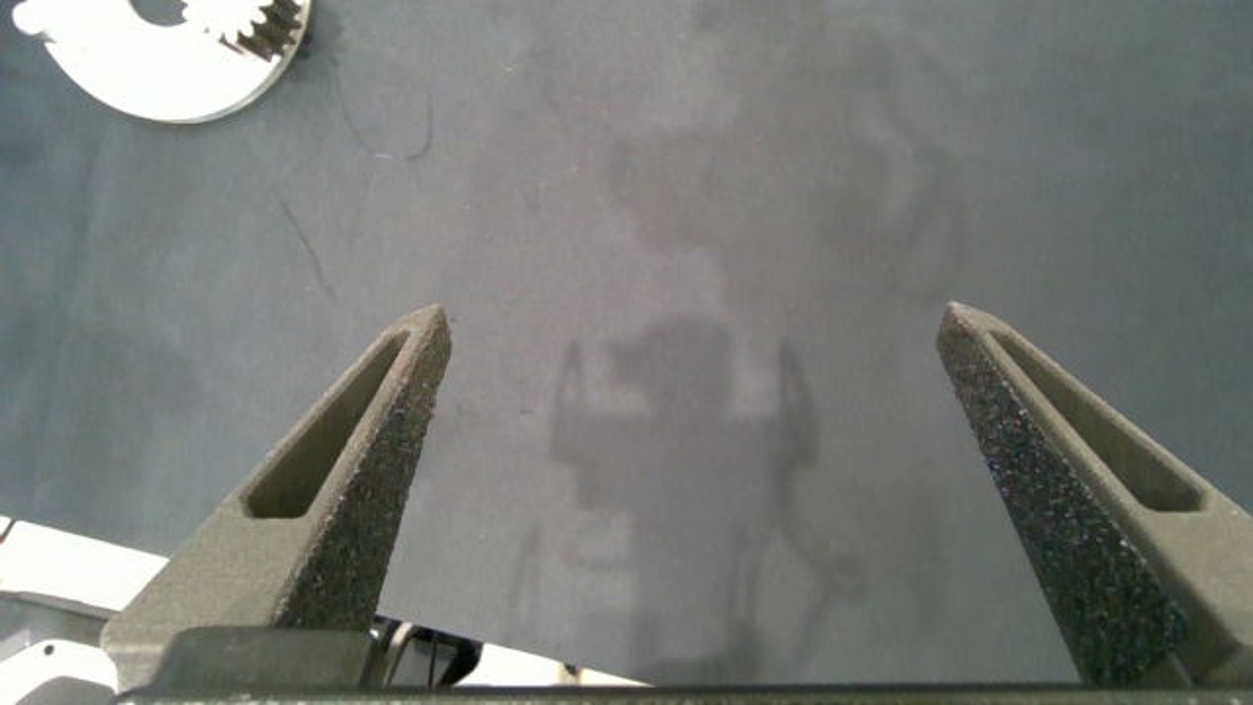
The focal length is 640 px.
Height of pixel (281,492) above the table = 24.5 cm
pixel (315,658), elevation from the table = 26.6 cm
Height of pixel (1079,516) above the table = 24.0 cm
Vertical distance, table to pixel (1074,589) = 23.9 cm
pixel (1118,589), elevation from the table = 24.7 cm
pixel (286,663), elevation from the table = 26.7 cm
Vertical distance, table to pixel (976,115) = 0.0 cm
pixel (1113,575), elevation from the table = 24.7 cm
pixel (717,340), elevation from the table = 0.0 cm
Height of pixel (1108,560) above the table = 24.6 cm
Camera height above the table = 32.5 cm
